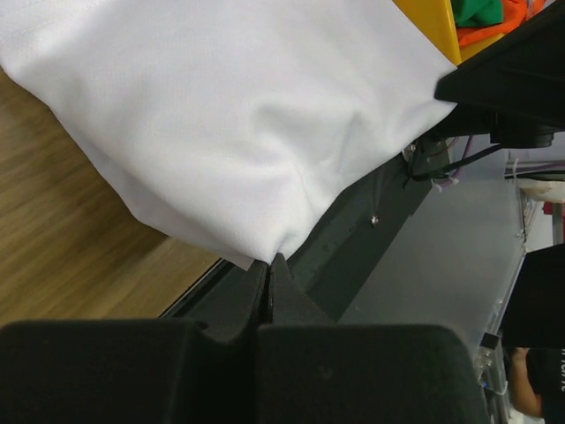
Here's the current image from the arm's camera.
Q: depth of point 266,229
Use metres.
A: About 0.134 metres.
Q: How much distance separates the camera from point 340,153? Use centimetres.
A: The depth is 18.1 centimetres.
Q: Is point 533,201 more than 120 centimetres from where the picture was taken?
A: no
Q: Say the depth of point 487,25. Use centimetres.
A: Roughly 42.1 centimetres from the viewpoint.
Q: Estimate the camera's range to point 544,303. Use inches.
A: Its depth is about 35.3 inches.
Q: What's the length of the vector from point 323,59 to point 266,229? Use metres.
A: That's roughly 0.104 metres.
